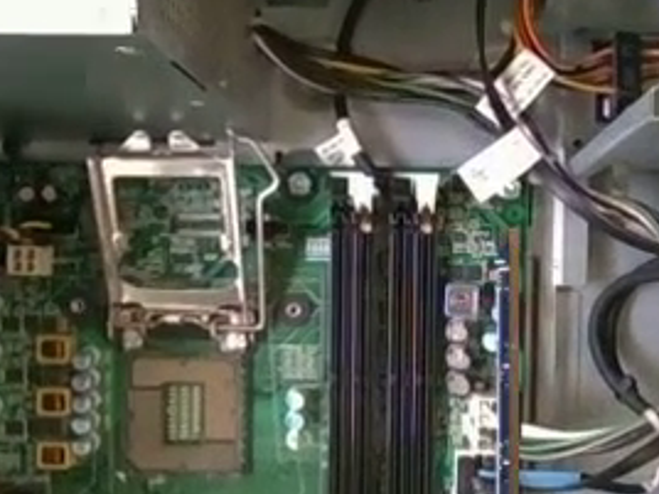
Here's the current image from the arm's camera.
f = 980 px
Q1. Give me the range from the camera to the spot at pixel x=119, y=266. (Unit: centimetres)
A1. ~34.1cm

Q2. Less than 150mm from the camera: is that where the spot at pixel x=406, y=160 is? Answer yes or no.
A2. no

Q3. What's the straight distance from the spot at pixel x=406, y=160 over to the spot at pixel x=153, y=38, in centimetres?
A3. ~14.9cm

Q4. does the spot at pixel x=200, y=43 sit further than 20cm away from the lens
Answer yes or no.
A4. yes

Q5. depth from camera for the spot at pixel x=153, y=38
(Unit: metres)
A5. ~0.214m

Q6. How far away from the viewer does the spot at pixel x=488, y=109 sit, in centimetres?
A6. ~31.2cm

